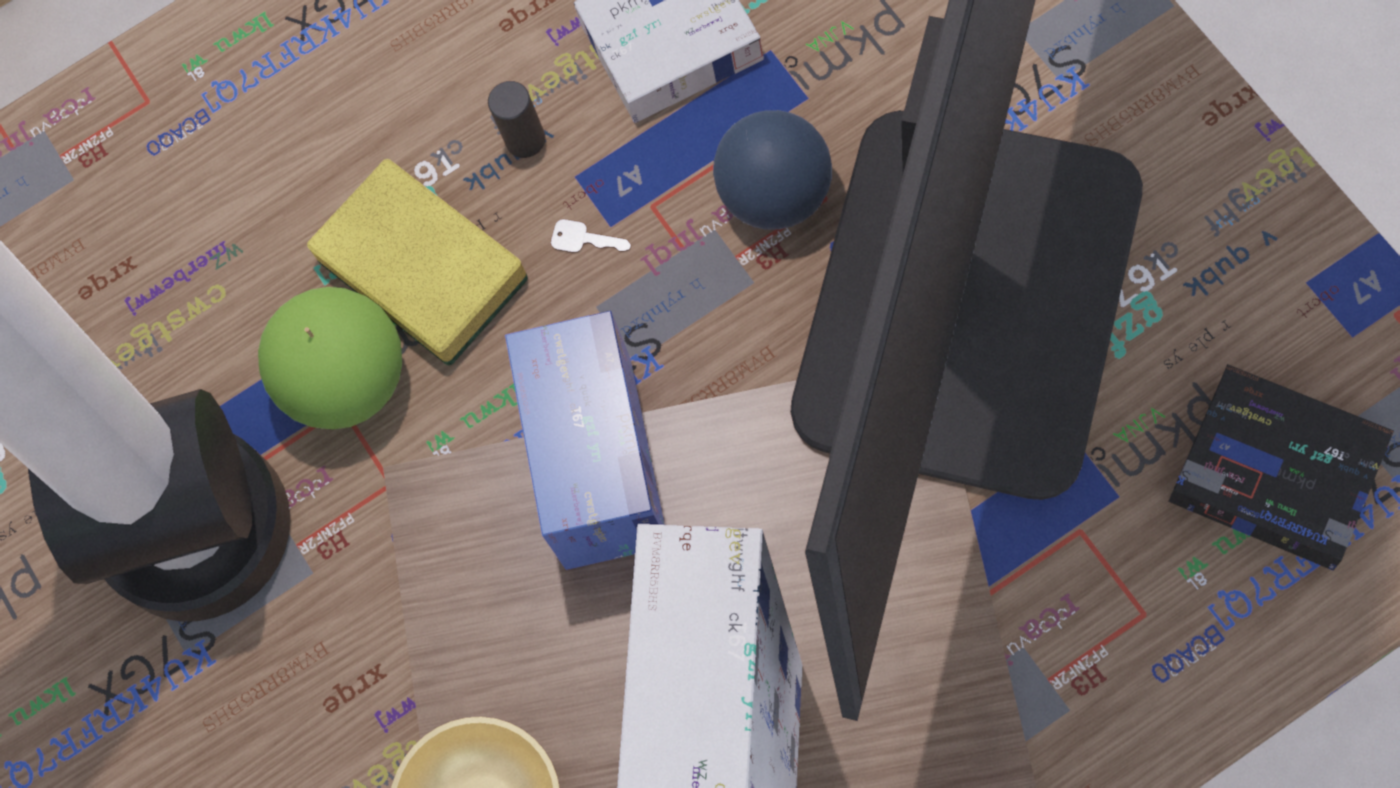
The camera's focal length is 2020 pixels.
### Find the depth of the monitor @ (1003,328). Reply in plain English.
The distance from the camera to the monitor @ (1003,328) comes out to 117.0 cm.

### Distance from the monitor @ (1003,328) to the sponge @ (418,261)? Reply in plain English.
Measured in 3D, the distance from the sponge @ (418,261) to the monitor @ (1003,328) is 34.8 cm.

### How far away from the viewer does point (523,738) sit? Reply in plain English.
By my estimate, point (523,738) is 110.5 cm from the camera.

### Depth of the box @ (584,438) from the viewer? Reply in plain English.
Seen from the camera, the box @ (584,438) lies at a depth of 110.3 cm.

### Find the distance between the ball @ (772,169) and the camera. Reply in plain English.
Seen from the camera, the ball @ (772,169) lies at a depth of 115.8 cm.

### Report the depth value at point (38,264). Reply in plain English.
Along the camera's viewing axis, point (38,264) is 126.4 cm out.

